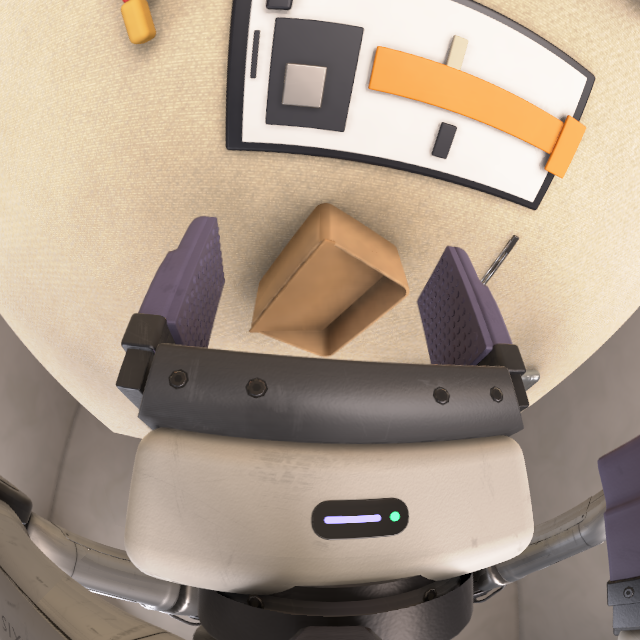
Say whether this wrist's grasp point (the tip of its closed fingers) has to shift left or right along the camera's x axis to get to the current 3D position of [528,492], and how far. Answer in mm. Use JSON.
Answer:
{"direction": "right", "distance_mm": 47}

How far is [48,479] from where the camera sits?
1509 millimetres

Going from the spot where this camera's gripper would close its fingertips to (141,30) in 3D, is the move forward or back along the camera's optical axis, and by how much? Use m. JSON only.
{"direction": "back", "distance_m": 0.029}

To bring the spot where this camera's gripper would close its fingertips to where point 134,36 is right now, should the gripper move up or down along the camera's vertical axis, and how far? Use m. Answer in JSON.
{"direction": "up", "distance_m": 0.150}

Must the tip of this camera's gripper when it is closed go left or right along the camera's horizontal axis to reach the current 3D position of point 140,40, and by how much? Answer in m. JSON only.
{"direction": "left", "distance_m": 0.117}

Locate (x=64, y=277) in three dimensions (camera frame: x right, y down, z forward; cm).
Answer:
(-32.6, -5.4, 28.7)

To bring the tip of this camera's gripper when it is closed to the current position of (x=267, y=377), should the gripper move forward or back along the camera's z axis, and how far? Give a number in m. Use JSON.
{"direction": "back", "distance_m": 0.064}

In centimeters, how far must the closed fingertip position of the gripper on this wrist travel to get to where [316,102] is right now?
12.0

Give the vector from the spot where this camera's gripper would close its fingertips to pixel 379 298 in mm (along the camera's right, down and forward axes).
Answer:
(49, 6, 139)

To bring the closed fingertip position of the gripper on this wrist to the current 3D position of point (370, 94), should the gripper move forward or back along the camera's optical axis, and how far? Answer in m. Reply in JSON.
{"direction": "forward", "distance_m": 0.032}

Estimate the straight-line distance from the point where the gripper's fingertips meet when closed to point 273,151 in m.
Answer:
0.126

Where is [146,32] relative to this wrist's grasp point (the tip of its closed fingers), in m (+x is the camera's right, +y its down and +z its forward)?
(-0.111, -0.152, -0.026)

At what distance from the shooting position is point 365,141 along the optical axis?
7.39 inches

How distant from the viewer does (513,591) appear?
4.846 feet

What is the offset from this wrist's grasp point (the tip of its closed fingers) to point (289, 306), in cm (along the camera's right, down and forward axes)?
(-3.0, 1.4, 12.5)

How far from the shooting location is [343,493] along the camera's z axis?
5.1 cm

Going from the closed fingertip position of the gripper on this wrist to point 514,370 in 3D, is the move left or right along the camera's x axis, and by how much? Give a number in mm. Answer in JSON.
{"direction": "right", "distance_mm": 57}

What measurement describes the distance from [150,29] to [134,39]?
12 mm
